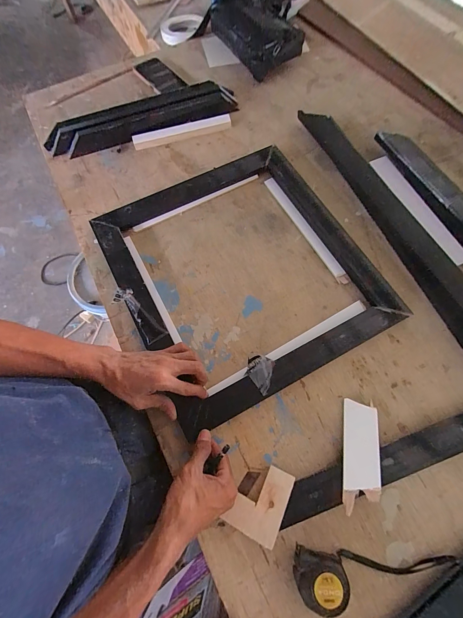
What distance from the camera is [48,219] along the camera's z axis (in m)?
1.576

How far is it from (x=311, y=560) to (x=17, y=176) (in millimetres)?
2192

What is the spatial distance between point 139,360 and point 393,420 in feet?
1.329

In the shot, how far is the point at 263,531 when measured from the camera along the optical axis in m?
0.377

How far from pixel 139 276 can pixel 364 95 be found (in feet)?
2.156

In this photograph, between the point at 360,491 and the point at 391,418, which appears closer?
the point at 360,491

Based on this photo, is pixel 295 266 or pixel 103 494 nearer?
pixel 103 494

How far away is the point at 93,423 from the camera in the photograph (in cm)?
35.0

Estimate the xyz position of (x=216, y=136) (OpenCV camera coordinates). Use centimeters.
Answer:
(-3.4, -38.2, 62.9)

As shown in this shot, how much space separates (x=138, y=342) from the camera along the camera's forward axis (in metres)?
0.501

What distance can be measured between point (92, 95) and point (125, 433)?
77.7cm

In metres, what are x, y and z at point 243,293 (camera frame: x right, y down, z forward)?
(0.022, -0.028, 0.522)

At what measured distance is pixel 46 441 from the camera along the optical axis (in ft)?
0.936

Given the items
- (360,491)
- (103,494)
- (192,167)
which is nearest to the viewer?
(103,494)

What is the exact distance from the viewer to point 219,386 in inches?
18.17

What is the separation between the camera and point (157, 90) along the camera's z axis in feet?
2.170

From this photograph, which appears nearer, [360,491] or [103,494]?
[103,494]

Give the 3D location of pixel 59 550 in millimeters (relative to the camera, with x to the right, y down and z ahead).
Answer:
(-145, 204, 239)

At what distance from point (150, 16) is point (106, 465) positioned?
4.064ft

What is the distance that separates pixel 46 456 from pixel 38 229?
1.683 m

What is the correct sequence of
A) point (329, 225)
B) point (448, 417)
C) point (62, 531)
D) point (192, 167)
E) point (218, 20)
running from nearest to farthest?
point (62, 531) < point (448, 417) < point (329, 225) < point (192, 167) < point (218, 20)

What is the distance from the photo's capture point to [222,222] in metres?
0.567

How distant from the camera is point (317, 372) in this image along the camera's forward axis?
472 millimetres
